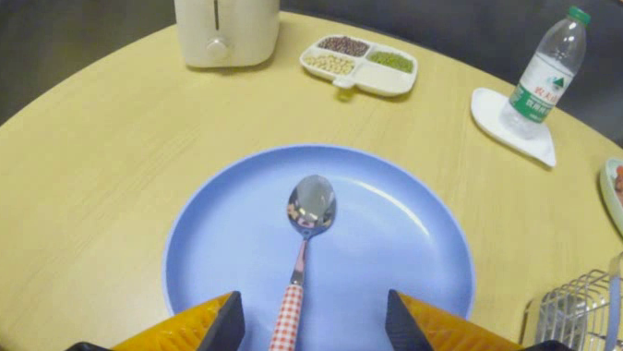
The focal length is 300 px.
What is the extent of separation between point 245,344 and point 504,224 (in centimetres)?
25.3

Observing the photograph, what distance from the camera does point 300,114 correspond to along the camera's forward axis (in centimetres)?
32.9

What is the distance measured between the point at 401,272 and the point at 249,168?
0.479 ft

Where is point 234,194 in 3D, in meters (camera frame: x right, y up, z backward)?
(-0.059, -0.017, -0.229)

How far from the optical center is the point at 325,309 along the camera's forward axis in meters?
0.180

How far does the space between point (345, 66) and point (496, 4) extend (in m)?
0.386

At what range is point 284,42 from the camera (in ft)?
1.521

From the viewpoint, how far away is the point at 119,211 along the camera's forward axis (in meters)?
0.221

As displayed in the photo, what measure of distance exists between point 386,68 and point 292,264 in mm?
344

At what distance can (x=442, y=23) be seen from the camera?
0.518m

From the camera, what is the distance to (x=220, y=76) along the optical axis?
376 millimetres

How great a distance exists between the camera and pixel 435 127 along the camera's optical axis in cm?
33.8

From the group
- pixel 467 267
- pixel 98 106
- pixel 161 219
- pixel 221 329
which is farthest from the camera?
pixel 98 106

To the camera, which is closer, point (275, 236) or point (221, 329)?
point (221, 329)

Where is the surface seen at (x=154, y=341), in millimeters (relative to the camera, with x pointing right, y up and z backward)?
(-62, -73, -88)

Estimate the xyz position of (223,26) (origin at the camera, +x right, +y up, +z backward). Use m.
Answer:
(-0.112, 0.214, -0.325)

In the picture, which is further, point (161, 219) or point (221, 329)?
point (161, 219)

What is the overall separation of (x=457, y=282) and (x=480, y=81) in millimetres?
441

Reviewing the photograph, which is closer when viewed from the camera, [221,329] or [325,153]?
[221,329]

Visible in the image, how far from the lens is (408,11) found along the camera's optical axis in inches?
20.95

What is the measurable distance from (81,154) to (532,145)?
1.847 feet

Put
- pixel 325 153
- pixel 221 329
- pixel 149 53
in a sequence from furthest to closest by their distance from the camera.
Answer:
pixel 149 53, pixel 325 153, pixel 221 329

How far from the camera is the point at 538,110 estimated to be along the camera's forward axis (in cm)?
31.1
